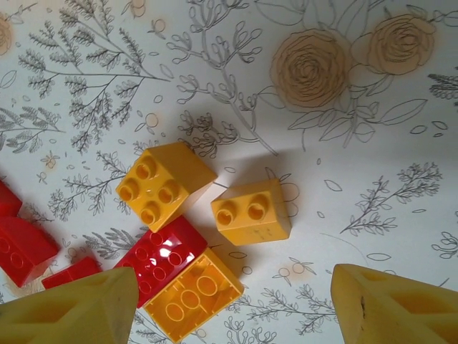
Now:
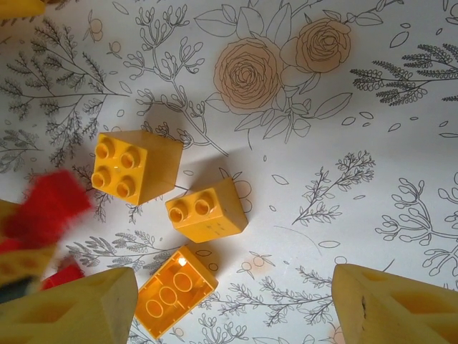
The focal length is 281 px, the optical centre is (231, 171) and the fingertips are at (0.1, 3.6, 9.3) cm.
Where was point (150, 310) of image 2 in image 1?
[170, 314]
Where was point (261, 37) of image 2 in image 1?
[331, 29]
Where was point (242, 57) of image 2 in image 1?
[305, 50]
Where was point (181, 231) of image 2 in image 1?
[224, 233]
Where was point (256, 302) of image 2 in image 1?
[290, 310]
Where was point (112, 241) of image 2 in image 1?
[136, 235]
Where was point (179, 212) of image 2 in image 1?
[228, 214]
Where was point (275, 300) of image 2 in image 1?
[312, 309]
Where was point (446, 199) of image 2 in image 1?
out of view
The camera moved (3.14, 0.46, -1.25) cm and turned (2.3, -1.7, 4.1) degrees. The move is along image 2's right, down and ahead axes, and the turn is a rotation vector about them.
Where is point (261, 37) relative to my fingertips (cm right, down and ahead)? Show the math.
Match in image 1: (331, 29)
Lens distortion: small
Without the rotation = (331, 29) rotated by (-2.3, 1.7, -4.1) degrees = (328, 35)
Parallax in x = 328 − 261 = 67 px
Pixels from centre = 328 − 231 = 97 px
Depth = (focal length × move right − pixels from centre × move ahead) ÷ parallax = (281 × 3.14 − 97 × (-1.25)) ÷ 67 = (882.34 − (-121.25)) ÷ 67 = 1003.59 ÷ 67 = 15.0 cm
Right of the camera = (x − centre x) × depth ÷ focal length = (261 − 231) × 15.0 ÷ 281 = 1.6 cm
Down from the camera = (y − centre y) × depth ÷ focal length = (37 − 171) × 15.0 ÷ 281 = -7.2 cm
Offset = (right, down, depth) − fingertips = (1.6, -7.2, 15.0) − (0.1, 3.6, 9.3) = (1.5, -10.8, 5.7) cm
Between the fingers? no
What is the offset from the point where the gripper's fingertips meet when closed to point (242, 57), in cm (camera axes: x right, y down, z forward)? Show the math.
Match in image 1: (305, 50)
Lens distortion: small
Without the rotation = (305, 50) rotated by (-2.3, 1.7, -4.1) degrees = (304, 57)
Parallax in x = 304 − 242 = 62 px
Pixels from centre = 304 − 231 = 73 px
Depth = (focal length × move right − pixels from centre × move ahead) ÷ parallax = (281 × 3.14 − 73 × (-1.25)) ÷ 62 = (882.34 − (-91.25)) ÷ 62 = 973.59 ÷ 62 = 15.7 cm
Right of the camera = (x − centre x) × depth ÷ focal length = (242 − 231) × 15.7 ÷ 281 = 0.6 cm
Down from the camera = (y − centre y) × depth ÷ focal length = (57 − 171) × 15.7 ÷ 281 = -6.4 cm
Offset = (right, down, depth) − fingertips = (0.6, -6.4, 15.7) − (0.1, 3.6, 9.3) = (0.5, -10.0, 6.4) cm
Between the fingers? no
